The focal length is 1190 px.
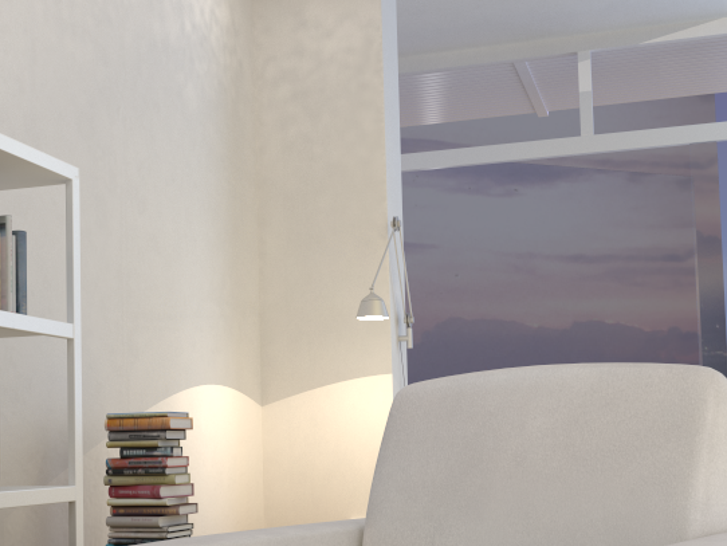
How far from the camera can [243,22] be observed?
6.35 m

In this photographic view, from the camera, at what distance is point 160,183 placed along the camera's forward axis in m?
5.16

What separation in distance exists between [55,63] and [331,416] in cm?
250

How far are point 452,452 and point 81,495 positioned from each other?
1.60 metres

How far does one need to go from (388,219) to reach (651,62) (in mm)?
3715

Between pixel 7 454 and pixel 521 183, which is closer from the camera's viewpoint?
pixel 7 454

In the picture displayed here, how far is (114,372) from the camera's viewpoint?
4.60m

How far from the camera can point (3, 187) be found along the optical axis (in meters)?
3.51

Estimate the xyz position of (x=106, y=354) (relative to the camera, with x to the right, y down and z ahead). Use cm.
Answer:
(-99, 32, 455)

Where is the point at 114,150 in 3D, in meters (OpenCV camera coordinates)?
(-0.99, -0.49, 4.75)

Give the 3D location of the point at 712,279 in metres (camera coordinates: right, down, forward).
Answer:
(2.37, 0.05, 8.24)

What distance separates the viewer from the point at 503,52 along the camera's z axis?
880 centimetres

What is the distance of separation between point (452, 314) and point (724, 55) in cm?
530

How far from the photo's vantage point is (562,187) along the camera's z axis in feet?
47.5

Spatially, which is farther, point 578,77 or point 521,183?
point 521,183

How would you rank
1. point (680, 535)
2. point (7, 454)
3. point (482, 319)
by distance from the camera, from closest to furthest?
point (680, 535), point (7, 454), point (482, 319)

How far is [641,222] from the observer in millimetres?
14893

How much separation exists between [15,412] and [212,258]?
194 cm

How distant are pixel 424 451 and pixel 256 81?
4563 mm

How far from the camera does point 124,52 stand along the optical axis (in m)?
4.91

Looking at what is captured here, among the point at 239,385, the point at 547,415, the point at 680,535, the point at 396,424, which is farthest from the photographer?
the point at 239,385

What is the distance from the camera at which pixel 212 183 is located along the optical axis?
576cm

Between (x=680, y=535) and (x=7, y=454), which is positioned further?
(x=7, y=454)
